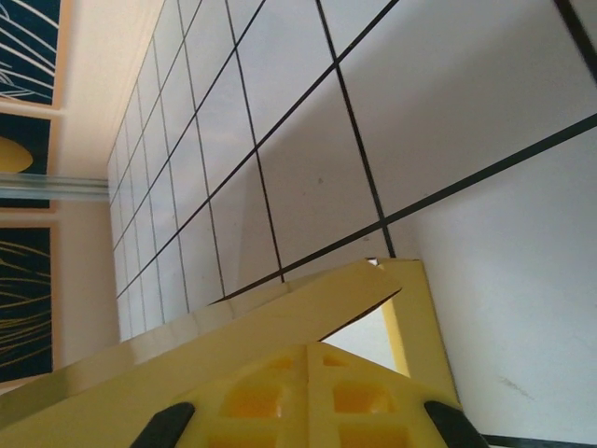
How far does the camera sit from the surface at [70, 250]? Somewhere near 815 millimeters.
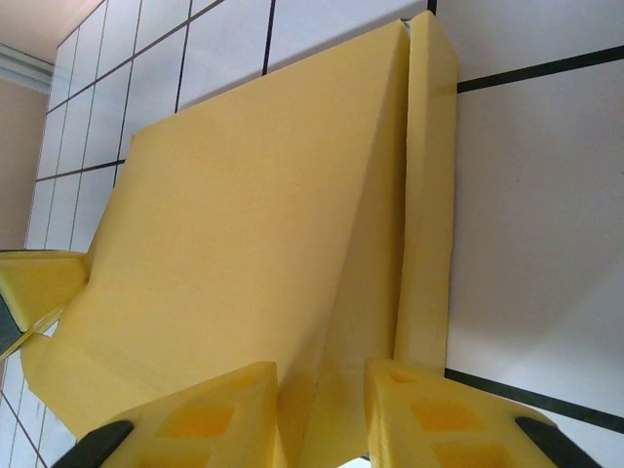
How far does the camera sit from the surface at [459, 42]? Somewhere near 139 millimeters.
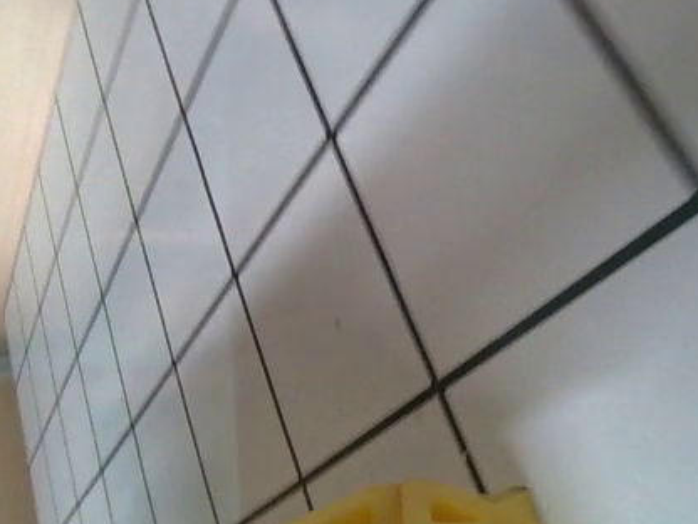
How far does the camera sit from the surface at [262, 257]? Somewhere near 294 millimeters.
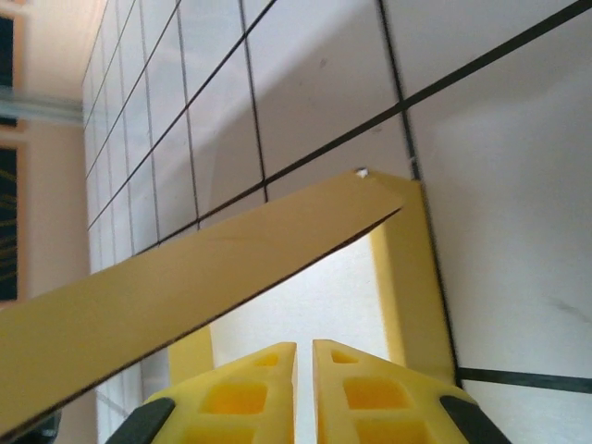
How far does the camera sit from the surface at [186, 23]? Somewhere near 313 millimeters.
